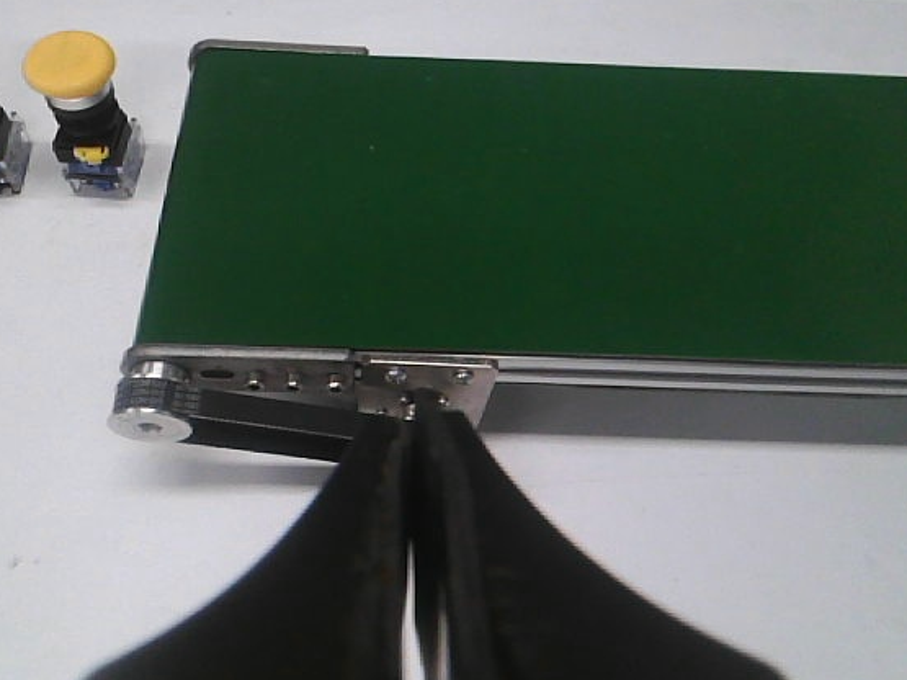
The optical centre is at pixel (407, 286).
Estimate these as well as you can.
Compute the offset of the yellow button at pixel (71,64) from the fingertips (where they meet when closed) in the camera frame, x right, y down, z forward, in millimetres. (-143, -127, 229)
